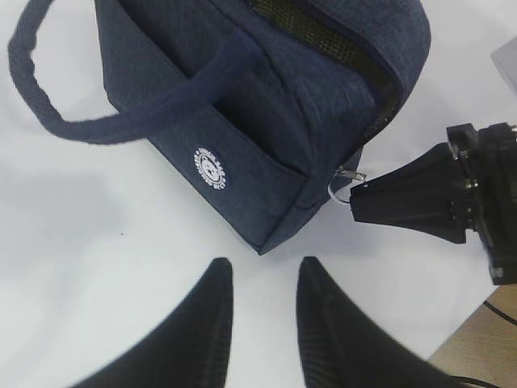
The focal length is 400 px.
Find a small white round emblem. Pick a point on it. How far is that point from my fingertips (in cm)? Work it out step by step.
Where the fingertips would meet: at (267, 298), depth ≈ 12.0 cm
Small white round emblem: at (211, 169), depth ≈ 29.6 cm
Ahead = object depth − fingertip depth = 29.6 − 12.0 = 17.6 cm
Right of the fingertips ≈ -3.8 cm
Down from the fingertips ≈ -4.4 cm
Straight-line distance = √(ahead² + right² + down²) = √(17.6² + (-3.8)² + (-4.4)²) = 18.5 cm
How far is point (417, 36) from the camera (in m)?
0.23
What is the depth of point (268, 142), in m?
0.23
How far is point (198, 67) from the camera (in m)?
0.23
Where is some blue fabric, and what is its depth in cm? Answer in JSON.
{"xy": [277, 124], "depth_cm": 20.8}
